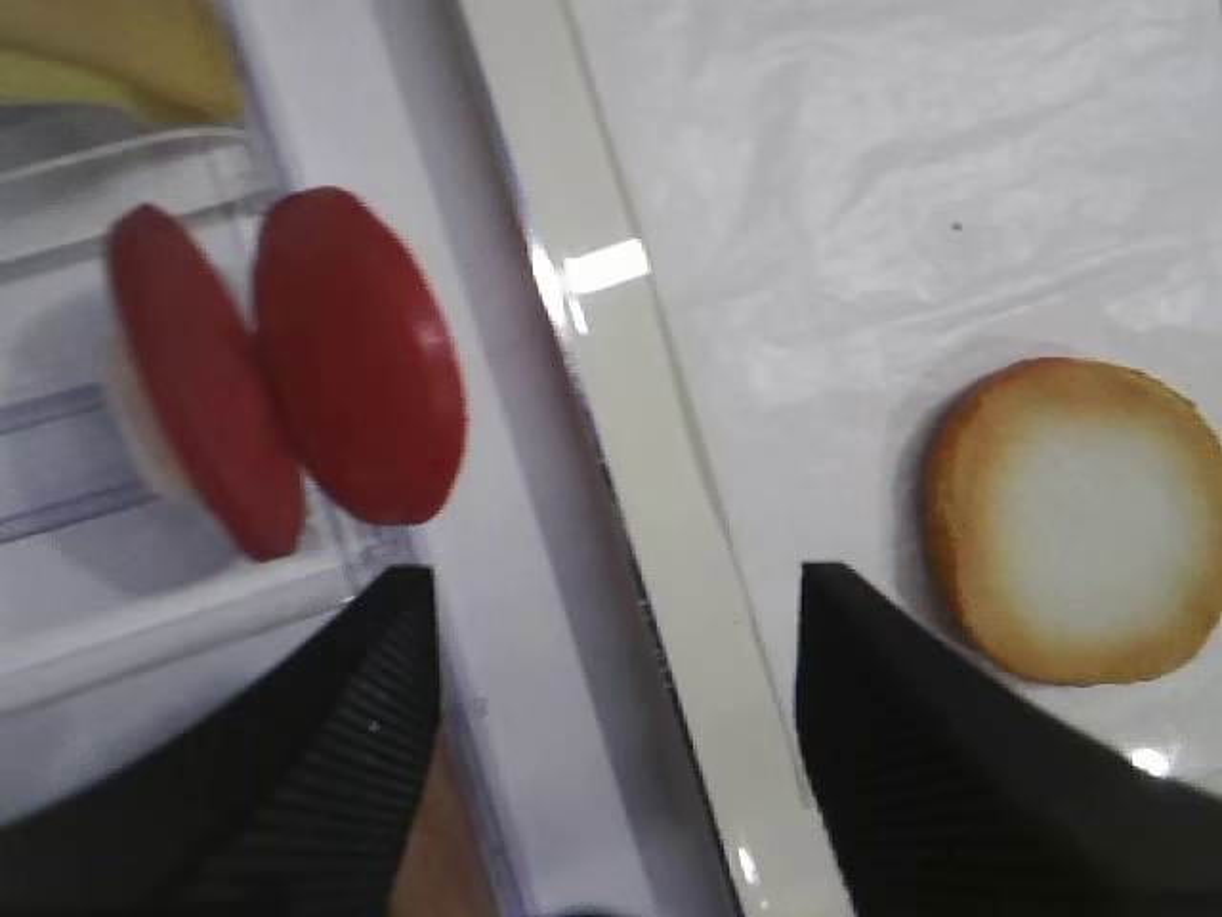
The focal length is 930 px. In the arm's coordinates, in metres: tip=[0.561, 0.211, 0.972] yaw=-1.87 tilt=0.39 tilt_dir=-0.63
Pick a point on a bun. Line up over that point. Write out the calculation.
Bun: pixel (1072, 476)
Where the gripper would land: (543, 508)
Gap right in the picture ≈ 0.152 m
Gap up in the picture ≈ 0.008 m
Picture right, in the arm's axes = (cos(yaw), sin(yaw)) = (cos(-1.87), sin(-1.87)) = (-0.295, -0.956)
Picture up, in the arm's axes = (-sin(yaw), cos(yaw)) = (0.956, -0.295)
Move = gap right * picture right + gap up * picture up = 0.152 * (-0.295, -0.956) + 0.008 * (0.956, -0.295) = (-0.037, -0.148) m
Goal = tip + move = (0.561, 0.211) + (-0.037, -0.148) = (0.524, 0.063) m
Length of the move = sqrt((-0.037)^2 + (-0.148)^2) = 0.153 m
Lined up already (within 0.02 m)? 0.153 >= 0.02, so no
